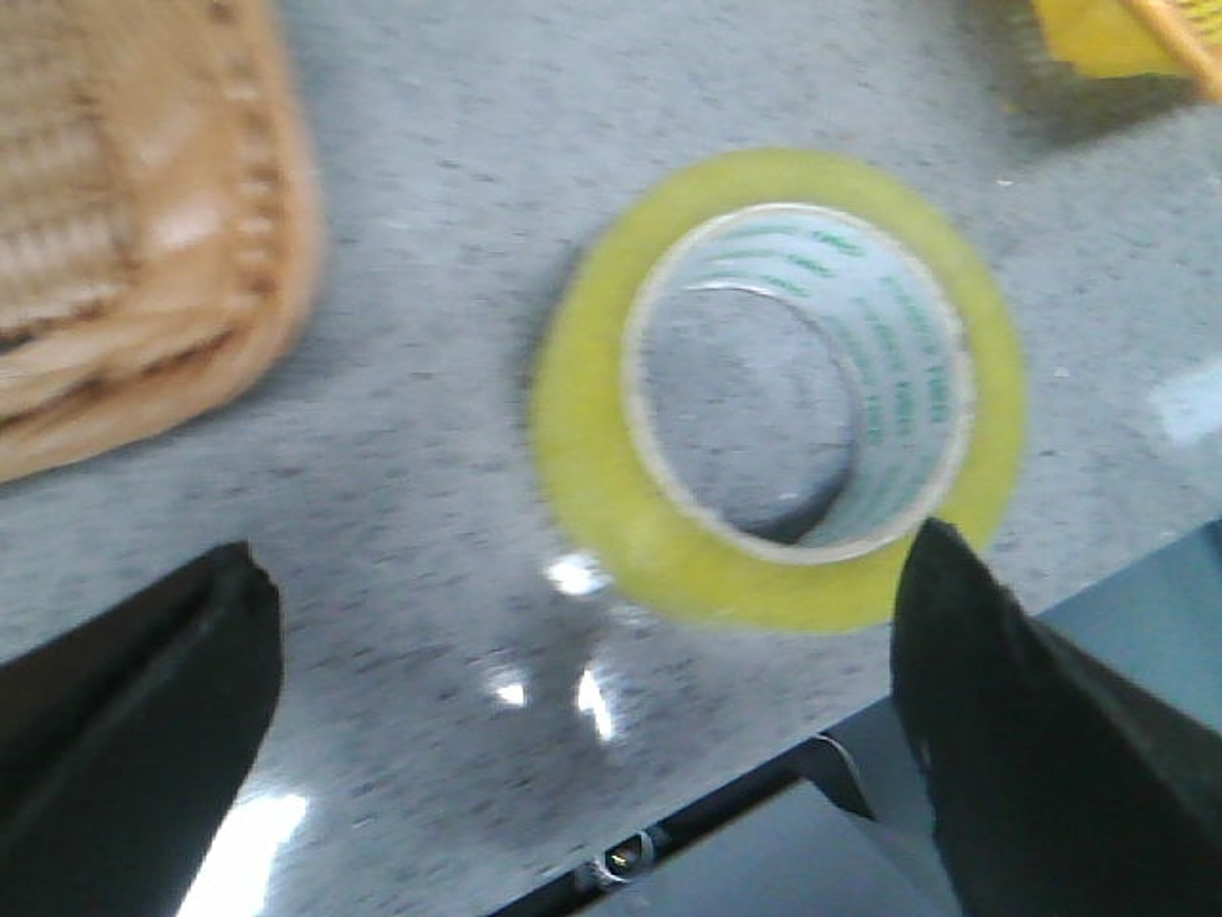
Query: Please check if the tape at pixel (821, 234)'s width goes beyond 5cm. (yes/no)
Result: Yes.
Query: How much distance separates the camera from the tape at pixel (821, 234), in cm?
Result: About 22.4cm.
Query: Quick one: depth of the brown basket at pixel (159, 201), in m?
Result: About 0.199m.
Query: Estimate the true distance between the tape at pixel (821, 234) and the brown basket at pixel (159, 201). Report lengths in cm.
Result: About 14.8cm.
